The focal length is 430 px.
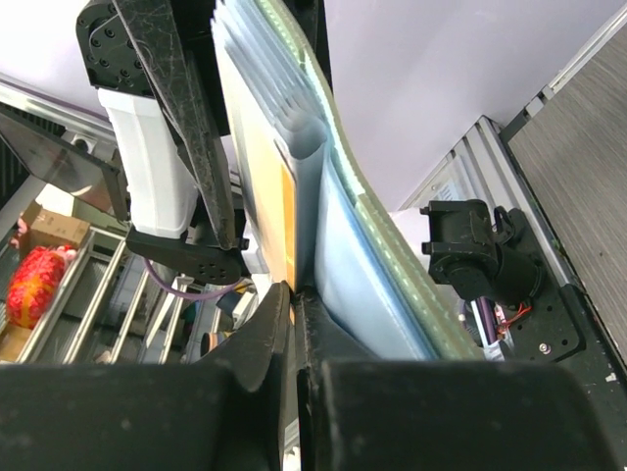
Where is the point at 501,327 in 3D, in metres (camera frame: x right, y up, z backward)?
(0.217, -0.106, -0.493)

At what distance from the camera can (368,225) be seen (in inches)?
3.91

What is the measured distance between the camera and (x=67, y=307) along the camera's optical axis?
12.214 feet

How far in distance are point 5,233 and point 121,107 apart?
453.7cm

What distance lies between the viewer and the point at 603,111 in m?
0.482

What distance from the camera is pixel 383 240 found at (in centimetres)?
9.7

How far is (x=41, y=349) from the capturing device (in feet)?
11.257

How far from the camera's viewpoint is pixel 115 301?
3.914 metres

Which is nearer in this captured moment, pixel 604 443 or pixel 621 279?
pixel 604 443

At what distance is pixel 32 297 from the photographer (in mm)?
3366

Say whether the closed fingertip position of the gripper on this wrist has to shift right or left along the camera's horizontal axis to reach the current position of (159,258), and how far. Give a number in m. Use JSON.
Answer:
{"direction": "left", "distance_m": 0.154}

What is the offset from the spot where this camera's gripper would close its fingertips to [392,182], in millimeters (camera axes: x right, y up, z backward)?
(154, 119, -644)

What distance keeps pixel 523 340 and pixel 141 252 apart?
0.417 meters

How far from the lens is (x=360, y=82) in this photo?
2.143 feet

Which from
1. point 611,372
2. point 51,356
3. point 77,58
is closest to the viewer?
point 611,372

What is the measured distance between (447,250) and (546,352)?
148mm

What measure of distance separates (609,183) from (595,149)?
5.1cm

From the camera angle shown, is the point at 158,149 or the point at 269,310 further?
the point at 158,149

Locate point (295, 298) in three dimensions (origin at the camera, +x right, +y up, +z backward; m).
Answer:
(-0.006, -0.019, -0.128)

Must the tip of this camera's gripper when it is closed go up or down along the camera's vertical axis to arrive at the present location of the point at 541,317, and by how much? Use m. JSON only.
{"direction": "down", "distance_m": 0.066}

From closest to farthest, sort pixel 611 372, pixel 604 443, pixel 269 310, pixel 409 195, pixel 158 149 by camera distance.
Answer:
pixel 604 443, pixel 269 310, pixel 158 149, pixel 611 372, pixel 409 195

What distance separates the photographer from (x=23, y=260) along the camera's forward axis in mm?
3773

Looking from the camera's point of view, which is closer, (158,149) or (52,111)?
(158,149)

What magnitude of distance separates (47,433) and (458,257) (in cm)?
42.0

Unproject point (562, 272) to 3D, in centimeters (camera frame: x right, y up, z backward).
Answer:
(26.5, -3.9, -45.7)

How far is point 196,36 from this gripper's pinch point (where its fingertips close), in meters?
0.109

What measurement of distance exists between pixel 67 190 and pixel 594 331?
82.5 centimetres
